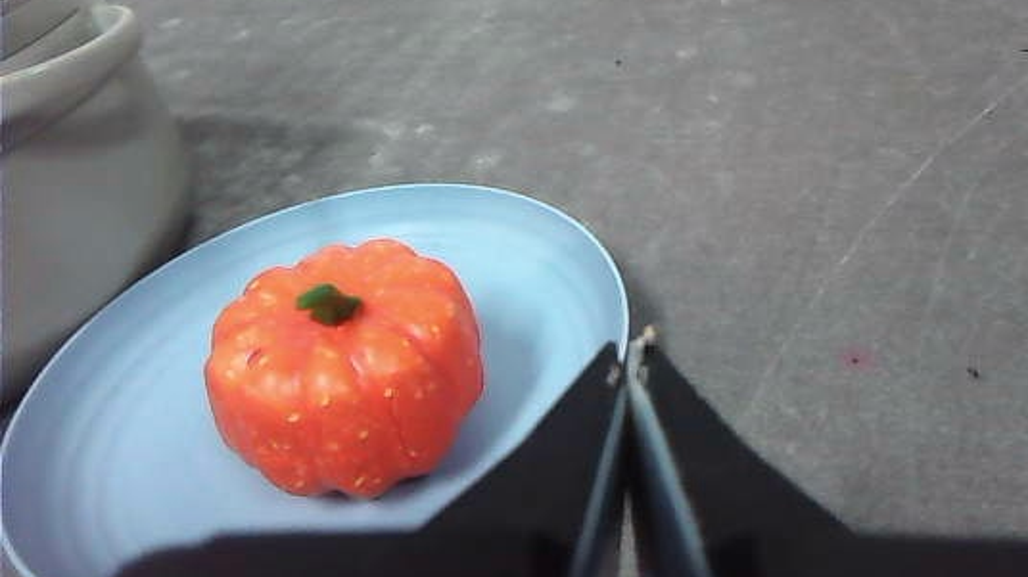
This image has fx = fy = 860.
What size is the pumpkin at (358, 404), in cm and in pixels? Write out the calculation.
Real size ≈ 7.8 cm
Edges: (303, 257), (390, 487)
Size in the image = √((390 - 303)² + (487 - 257)²) = 246 px
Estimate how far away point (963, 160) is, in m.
0.383
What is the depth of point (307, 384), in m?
0.238
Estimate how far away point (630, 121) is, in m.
0.449
